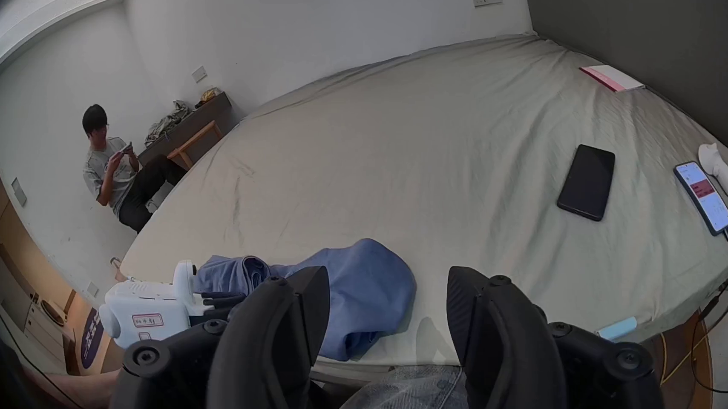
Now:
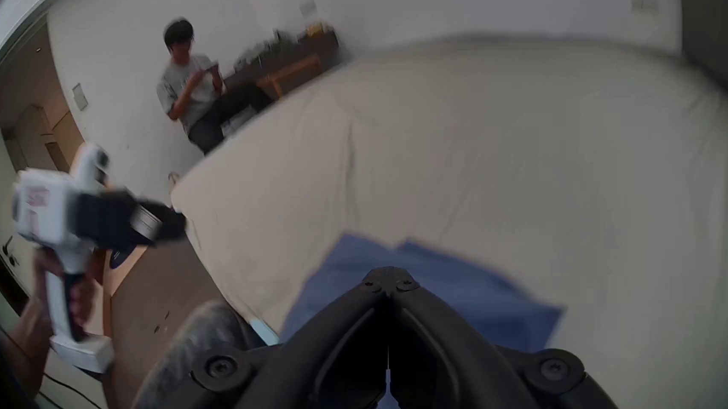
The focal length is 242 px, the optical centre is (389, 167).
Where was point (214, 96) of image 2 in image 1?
[133, 175]
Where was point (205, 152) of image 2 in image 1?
[137, 231]
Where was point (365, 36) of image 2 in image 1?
[252, 93]
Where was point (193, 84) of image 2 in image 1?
[114, 167]
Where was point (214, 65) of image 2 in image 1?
[128, 146]
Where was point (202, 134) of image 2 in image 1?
[131, 215]
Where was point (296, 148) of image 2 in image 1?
[204, 204]
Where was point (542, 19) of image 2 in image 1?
[394, 43]
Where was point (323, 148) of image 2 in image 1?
[221, 199]
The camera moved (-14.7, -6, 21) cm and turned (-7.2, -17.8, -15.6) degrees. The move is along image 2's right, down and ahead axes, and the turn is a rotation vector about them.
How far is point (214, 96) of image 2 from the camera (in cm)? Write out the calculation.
Match in image 1: (133, 175)
Lens distortion: too large to triangulate
Depth ≈ 134.2 cm
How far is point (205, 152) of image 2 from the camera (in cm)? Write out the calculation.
Match in image 1: (137, 231)
Lens distortion: too large to triangulate
Depth ≈ 121.2 cm
